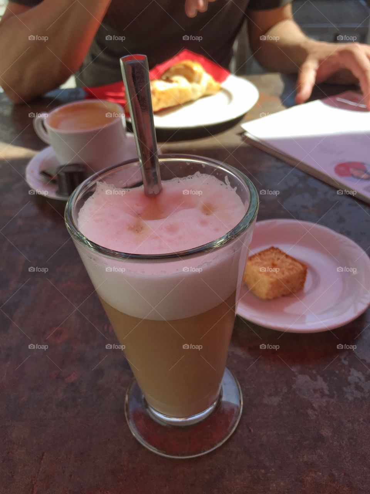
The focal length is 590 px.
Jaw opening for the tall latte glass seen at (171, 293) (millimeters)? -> 75
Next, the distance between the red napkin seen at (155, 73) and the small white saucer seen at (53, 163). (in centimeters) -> 17.4
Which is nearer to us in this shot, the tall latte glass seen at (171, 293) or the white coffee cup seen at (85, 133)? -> tall latte glass
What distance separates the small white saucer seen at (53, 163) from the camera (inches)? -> 20.3
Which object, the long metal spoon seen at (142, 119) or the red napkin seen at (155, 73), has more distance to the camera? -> red napkin
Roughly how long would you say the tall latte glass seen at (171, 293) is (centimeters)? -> 16.0
